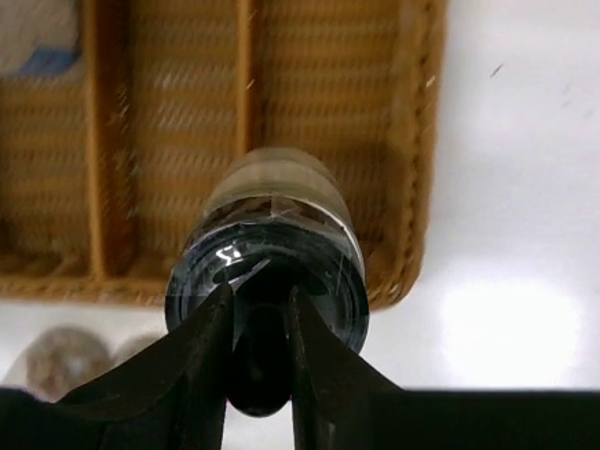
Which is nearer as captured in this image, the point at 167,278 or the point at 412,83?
the point at 412,83

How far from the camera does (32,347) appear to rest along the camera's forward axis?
39.5cm

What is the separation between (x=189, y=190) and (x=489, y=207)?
0.662ft

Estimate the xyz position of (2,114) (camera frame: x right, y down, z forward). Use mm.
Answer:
(-196, -73, 347)

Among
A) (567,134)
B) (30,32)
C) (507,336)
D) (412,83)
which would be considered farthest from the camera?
(507,336)

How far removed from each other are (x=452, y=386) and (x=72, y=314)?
0.936 ft

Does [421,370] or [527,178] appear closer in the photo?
[527,178]

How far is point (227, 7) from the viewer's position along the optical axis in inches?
13.02

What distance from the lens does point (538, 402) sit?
36 millimetres

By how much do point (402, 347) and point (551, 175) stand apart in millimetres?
156

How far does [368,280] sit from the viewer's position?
335 mm

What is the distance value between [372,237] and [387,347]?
89mm

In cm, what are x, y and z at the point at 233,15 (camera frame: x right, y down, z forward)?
(-4.1, -12.9, 33.2)

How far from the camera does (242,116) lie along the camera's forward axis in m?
0.30

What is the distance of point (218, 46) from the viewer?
0.34m

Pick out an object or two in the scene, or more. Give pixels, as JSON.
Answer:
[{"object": "clear condiment bottle", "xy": [277, 197]}]

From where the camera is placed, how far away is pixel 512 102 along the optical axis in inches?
13.82

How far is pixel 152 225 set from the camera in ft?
1.20
